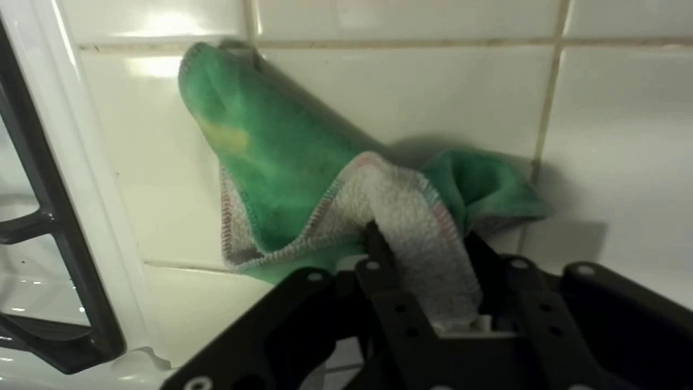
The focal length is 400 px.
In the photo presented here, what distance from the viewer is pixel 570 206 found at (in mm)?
159

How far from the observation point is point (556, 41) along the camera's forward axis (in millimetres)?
135

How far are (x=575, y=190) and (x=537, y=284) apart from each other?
62mm

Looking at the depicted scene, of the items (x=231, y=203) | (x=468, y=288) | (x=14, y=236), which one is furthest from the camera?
(x=14, y=236)

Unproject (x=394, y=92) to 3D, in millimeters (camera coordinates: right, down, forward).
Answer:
(18, -41, 154)

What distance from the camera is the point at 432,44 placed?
143 millimetres

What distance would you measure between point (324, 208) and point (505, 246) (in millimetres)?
83

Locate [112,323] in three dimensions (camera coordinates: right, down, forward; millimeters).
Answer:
(-153, 82, 258)

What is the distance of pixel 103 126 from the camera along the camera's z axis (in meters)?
0.189

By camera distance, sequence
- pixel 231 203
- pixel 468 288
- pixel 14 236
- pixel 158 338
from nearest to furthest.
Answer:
pixel 468 288
pixel 231 203
pixel 14 236
pixel 158 338

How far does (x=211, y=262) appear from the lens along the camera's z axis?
0.701 ft

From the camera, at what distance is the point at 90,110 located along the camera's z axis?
0.613 ft

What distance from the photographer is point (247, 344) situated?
0.299 ft

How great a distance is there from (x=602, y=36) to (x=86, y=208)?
9.81 inches

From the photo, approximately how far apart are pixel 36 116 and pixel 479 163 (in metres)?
0.209

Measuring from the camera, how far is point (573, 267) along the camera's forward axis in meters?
0.122

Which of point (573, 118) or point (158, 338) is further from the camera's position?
point (158, 338)

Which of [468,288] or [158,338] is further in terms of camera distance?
[158,338]

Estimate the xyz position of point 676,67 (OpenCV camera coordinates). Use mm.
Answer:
(108, -43, 131)

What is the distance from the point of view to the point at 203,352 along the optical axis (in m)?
0.090

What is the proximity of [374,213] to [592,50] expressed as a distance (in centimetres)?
9.2

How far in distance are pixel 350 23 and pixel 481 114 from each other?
0.194ft
